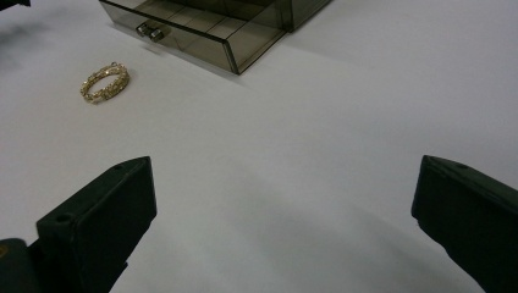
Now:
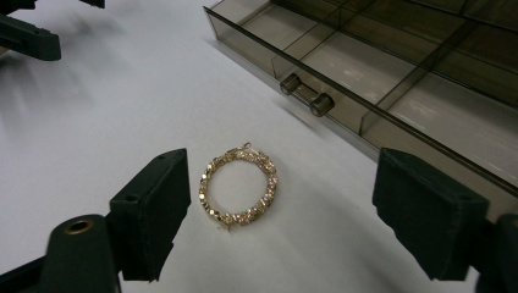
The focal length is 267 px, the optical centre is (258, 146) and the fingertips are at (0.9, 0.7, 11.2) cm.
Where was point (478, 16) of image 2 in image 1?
out of view
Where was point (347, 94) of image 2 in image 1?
[166, 23]
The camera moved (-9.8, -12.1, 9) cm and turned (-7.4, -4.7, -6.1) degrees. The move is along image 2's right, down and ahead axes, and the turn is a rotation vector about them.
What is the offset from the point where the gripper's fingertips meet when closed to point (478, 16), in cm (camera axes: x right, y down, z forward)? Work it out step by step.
In image 1: out of view, so can't triangulate
Depth by eye ≈ 12.8 cm
Right of the camera ≈ 10.7 cm
Down from the camera ≈ -6.3 cm
Offset = (right, down, depth) − fingertips = (10.7, -6.3, 12.8) − (0.9, 0.7, 11.2) = (9.8, -7.0, 1.6) cm
Is that point where the fingertips would close? no
